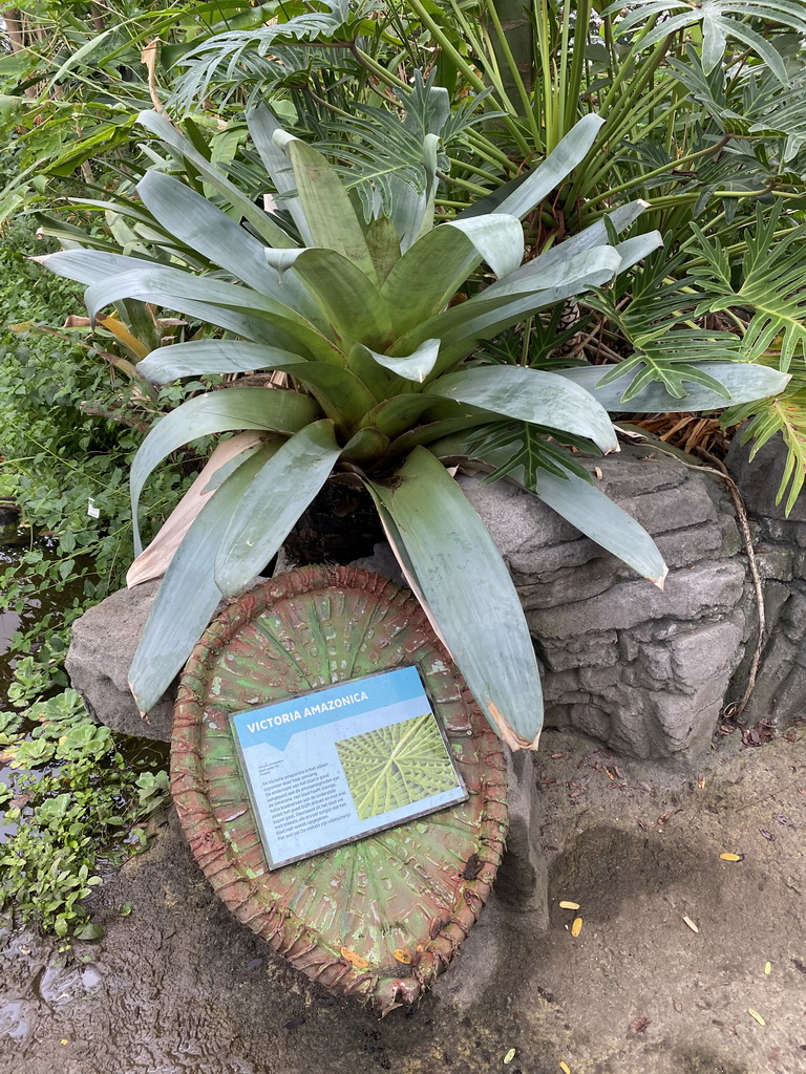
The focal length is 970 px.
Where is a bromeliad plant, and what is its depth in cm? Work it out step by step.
Location: (377, 387)
Endpoints: (141, 220), (662, 575)
Apparent span = √((662 − 141)² + (575 − 220)²) = 630 px
Actual span ≈ 87.8 cm
Distance = focal length × actual span / apparent span = 970 × 87.8 / 630 = 135.2 cm
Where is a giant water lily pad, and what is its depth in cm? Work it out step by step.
Location: (367, 880)
Endpoints: (274, 580), (403, 1002)
Apparent span = √((403 − 274)² + (1002 − 580)²) = 441 px
Actual span ≈ 57.9 cm
Distance = focal length × actual span / apparent span = 970 × 57.9 / 441 = 127.4 cm
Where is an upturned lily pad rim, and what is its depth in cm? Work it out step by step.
Location: (258, 886)
Endpoints: (255, 589), (397, 1005)
Apparent span = √((397 − 255)² + (1005 − 589)²) = 440 px
Actual span ≈ 56.3 cm
Distance = focal length × actual span / apparent span = 970 × 56.3 / 440 = 124.1 cm
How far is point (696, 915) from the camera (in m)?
1.468
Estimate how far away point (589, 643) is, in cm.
162.0
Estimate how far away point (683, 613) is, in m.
1.594
